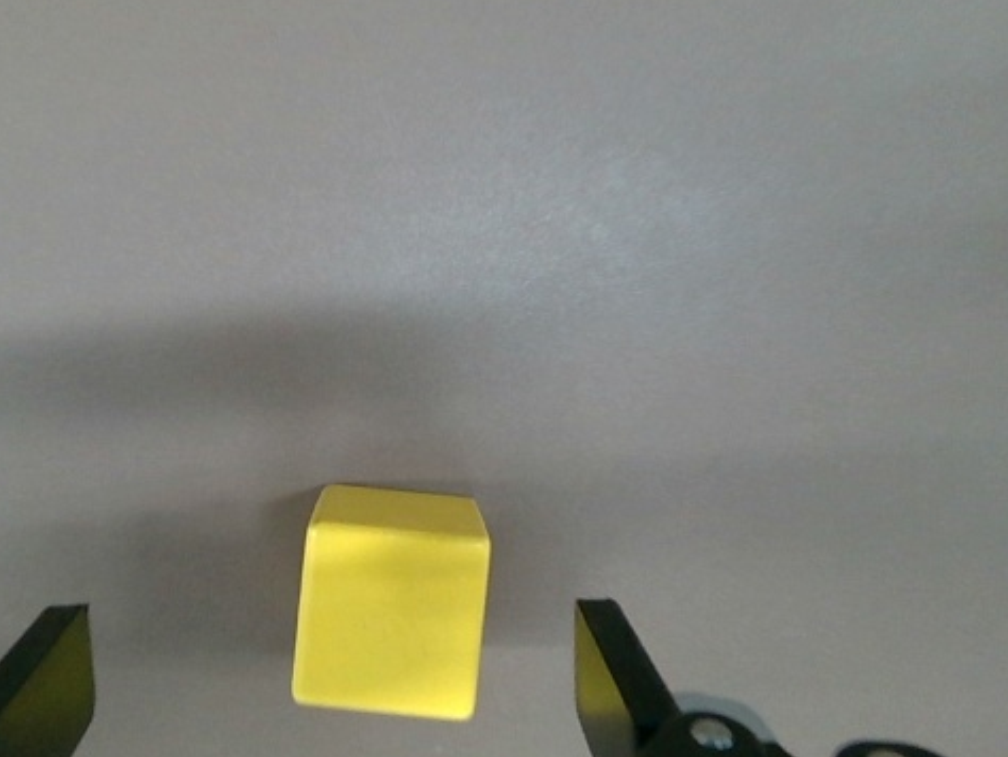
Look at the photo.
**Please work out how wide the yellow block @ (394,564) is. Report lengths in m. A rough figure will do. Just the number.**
0.05

